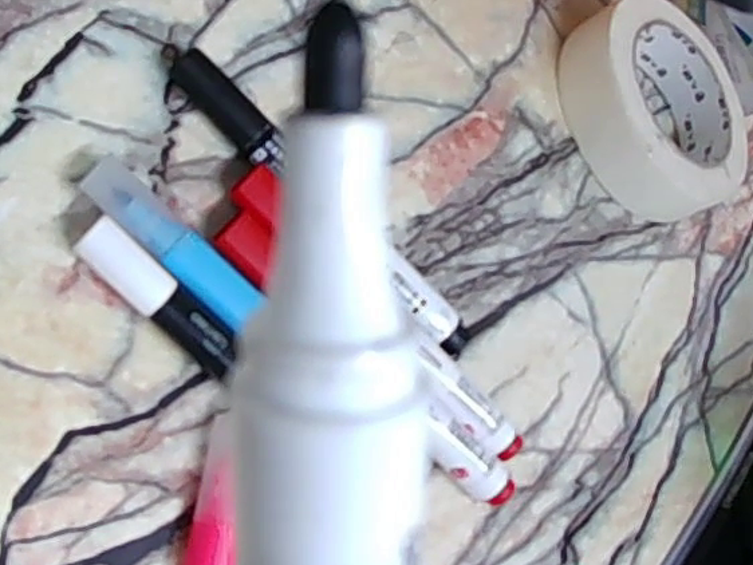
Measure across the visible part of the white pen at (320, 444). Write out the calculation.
Real span ~ 1.3 cm
Edges: (237, 446), (426, 442)
Span in pixels = sqrt((426 - 237)**2 + (446 - 442)**2) = 189 px
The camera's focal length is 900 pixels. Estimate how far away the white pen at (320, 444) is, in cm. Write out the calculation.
Depth = focal length * real span / span in pixels = 900 * 1.3 / 189 = 6.2 cm
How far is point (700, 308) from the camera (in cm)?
42.8
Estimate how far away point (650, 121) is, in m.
0.396
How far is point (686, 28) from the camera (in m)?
0.446
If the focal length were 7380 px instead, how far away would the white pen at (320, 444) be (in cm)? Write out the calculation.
Depth = focal length * real span / span in pixels = 7380 * 1.3 / 189 = 50.8 cm
